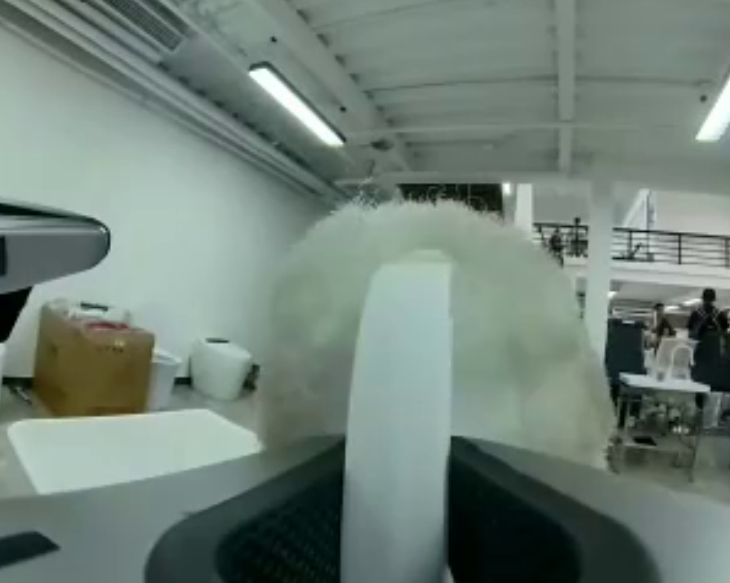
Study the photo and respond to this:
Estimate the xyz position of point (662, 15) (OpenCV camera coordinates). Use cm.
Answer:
(160.4, -148.9, 131.3)

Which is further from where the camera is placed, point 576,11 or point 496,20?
point 496,20

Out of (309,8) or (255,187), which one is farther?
(255,187)

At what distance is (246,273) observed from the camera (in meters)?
4.144

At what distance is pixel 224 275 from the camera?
12.758ft

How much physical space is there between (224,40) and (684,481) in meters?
4.894

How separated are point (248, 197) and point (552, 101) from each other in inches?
127.69

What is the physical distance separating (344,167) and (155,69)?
2.426 meters

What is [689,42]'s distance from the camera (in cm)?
140.0

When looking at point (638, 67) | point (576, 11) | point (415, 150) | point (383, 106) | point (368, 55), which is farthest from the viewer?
point (415, 150)

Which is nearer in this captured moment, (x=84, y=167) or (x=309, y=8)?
(x=309, y=8)

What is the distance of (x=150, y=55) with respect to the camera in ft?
7.613

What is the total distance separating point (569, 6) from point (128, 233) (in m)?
3.583

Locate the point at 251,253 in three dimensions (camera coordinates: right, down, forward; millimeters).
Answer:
(-1308, -421, 4184)

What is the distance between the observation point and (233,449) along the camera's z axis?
1107mm

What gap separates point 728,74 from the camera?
49.13 inches

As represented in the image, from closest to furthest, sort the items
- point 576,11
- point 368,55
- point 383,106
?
point 576,11
point 368,55
point 383,106

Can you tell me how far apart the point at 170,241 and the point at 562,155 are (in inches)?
145.14

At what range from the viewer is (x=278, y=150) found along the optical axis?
3.999 metres

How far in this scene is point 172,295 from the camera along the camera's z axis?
339.1cm

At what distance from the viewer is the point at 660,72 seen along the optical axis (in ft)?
5.666

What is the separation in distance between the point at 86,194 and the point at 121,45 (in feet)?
3.892

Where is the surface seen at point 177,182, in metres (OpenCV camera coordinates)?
(-1.804, -1.003, 3.294)
